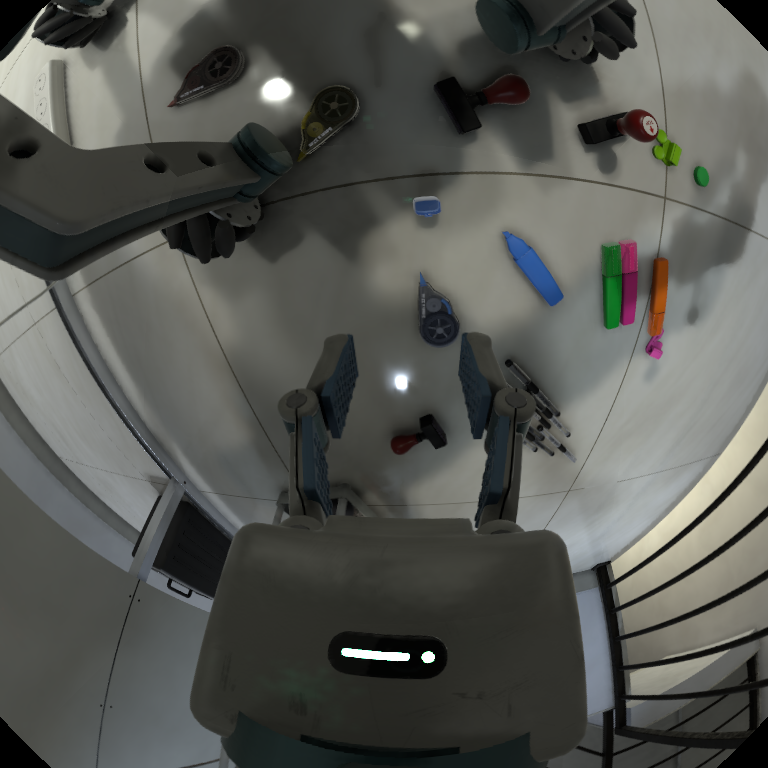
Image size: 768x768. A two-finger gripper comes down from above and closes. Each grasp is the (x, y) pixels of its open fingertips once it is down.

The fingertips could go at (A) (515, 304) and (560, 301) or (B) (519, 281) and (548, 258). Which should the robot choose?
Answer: B

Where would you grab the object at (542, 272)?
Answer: [[515, 278], [546, 254]]

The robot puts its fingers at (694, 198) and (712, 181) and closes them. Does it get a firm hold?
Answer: No

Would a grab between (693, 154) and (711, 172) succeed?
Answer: No

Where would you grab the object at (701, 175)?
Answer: [[698, 157], [698, 193]]

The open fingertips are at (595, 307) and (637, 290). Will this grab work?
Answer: Yes

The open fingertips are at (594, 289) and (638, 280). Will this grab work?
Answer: Yes

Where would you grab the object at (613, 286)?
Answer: [[589, 280], [641, 288]]

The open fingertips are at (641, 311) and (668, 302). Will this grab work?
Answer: Yes

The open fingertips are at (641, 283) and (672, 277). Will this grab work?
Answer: Yes

